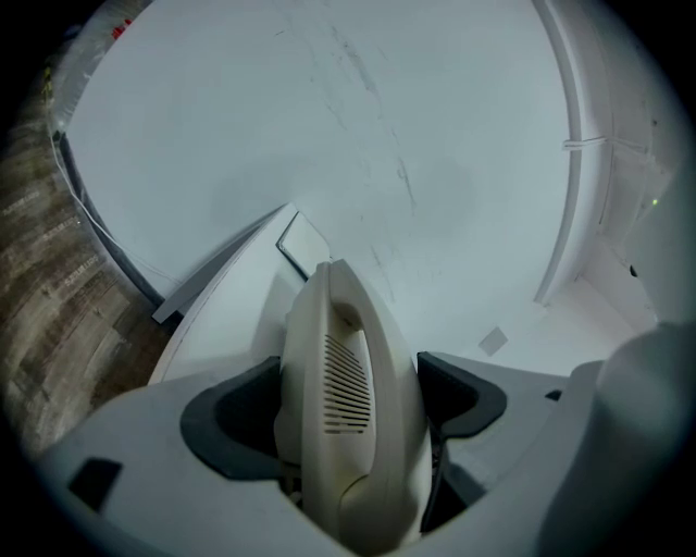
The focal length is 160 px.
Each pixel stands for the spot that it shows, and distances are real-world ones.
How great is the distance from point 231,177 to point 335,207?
10.73 inches

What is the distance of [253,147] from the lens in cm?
28.6

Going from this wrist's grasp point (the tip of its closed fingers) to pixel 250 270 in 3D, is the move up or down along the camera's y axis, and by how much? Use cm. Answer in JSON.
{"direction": "up", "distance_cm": 6.0}

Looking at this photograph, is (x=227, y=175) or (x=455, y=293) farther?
(x=455, y=293)

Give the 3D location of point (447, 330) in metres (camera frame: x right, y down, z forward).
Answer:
(0.582, 0.314, 0.865)

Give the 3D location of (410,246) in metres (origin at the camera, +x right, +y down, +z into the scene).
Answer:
(0.195, -0.098, 0.500)

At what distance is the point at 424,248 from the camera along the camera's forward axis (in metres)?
0.513

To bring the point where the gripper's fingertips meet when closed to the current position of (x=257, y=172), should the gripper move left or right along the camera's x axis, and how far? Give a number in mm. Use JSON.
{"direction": "left", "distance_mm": 225}

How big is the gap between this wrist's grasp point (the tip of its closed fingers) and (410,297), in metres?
0.578

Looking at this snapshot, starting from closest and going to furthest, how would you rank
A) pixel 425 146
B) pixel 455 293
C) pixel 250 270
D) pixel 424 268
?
pixel 250 270 → pixel 425 146 → pixel 424 268 → pixel 455 293

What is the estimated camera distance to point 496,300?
0.817 metres

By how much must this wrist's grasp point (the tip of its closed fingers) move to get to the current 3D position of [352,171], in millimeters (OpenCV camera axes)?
(1, -310, 247)

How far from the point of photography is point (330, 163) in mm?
339

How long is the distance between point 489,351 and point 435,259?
1.203 m

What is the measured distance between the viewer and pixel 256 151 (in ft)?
0.961

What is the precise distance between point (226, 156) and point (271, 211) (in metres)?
0.179

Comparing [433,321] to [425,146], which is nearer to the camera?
[425,146]

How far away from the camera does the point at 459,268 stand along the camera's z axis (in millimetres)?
593

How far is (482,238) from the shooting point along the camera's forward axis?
1.736ft

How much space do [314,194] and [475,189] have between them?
500 mm

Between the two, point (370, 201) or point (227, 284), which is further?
point (370, 201)

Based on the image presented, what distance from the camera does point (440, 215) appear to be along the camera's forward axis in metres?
0.454

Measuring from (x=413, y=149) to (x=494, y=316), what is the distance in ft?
3.964

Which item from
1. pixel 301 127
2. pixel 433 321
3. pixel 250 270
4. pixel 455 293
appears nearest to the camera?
pixel 250 270

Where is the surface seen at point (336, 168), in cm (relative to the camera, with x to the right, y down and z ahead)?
(-3.0, -25.9, 34.7)

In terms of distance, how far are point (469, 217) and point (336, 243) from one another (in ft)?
1.503

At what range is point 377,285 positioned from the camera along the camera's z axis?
22.44 inches
